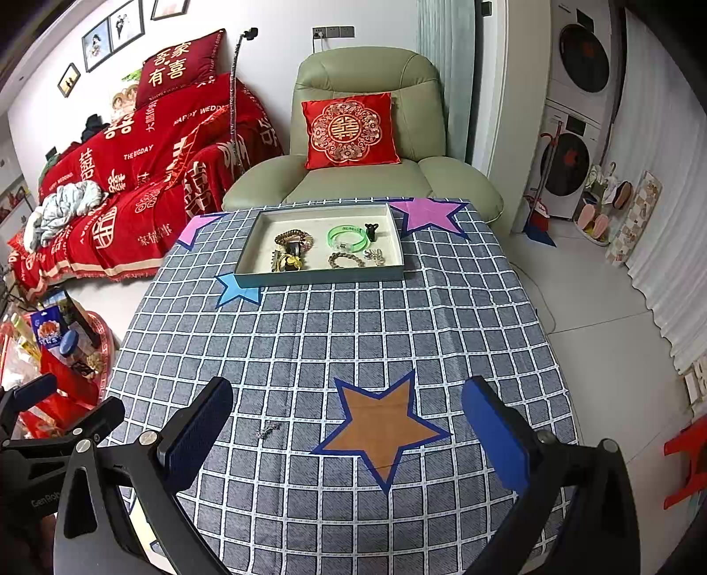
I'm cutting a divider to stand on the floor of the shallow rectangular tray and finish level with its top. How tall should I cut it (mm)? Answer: 26
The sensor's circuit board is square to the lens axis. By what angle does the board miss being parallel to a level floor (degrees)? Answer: 43
